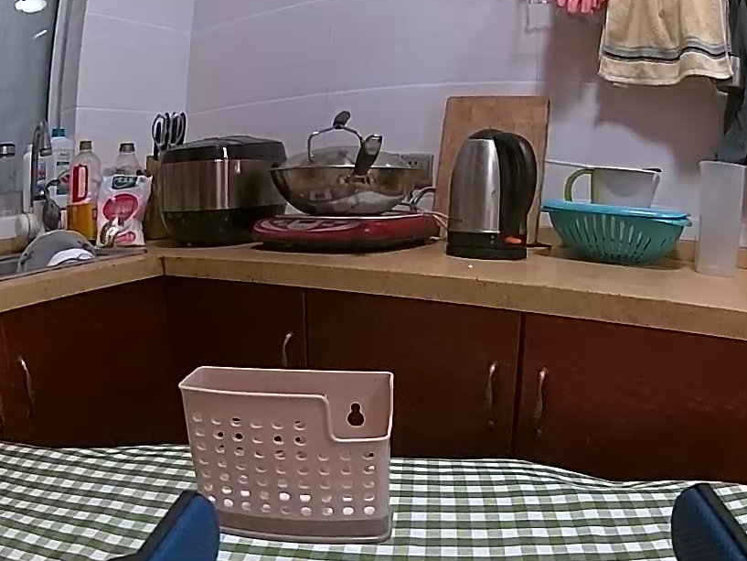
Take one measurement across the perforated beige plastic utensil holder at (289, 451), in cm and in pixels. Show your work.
Physical size ≈ 15.9 cm
Opposite edges: (284, 539), (286, 369)
Size in pixels = √((286 - 284)² + (539 - 369)²) = 170 px
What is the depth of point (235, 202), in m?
1.142
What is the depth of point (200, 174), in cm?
109.6
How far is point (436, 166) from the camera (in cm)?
135.3
